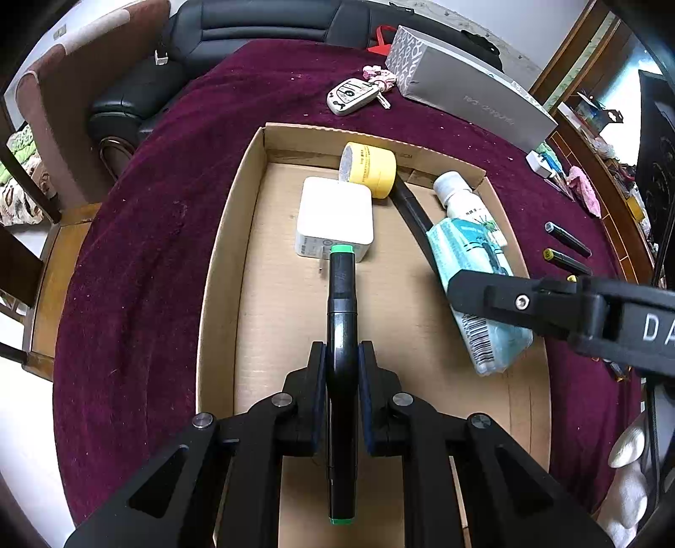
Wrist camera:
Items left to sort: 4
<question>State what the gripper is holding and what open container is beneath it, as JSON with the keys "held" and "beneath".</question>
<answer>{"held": "black marker with green ends", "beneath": "cardboard box"}</answer>
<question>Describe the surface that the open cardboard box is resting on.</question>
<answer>a dark purple velvety cloth</answer>
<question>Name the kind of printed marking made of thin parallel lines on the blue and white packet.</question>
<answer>a barcode</answer>
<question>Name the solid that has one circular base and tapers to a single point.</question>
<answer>a cone</answer>
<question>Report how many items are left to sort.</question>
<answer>4 items</answer>
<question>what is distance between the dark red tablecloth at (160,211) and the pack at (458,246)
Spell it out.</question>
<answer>Eighteen centimetres</answer>
